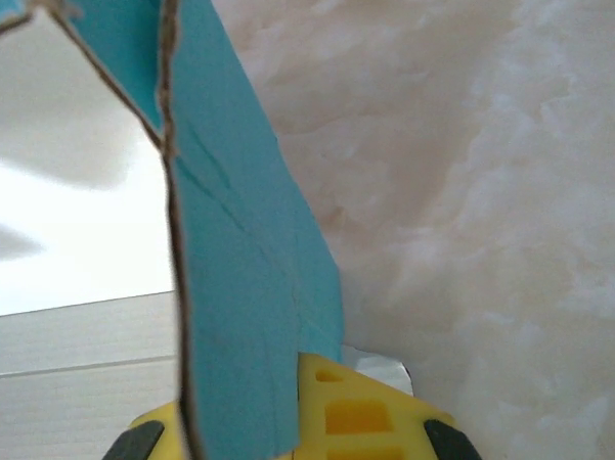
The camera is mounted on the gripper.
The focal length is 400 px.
The gripper should point straight at the paper box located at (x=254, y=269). How far must it move in each in-plane direction (metres)? No need to be exact.
0.01 to the left, 0.04 up

Along the viewing direction, how far away is the paper box (metres)? No need to be exact. Just the number.
0.07

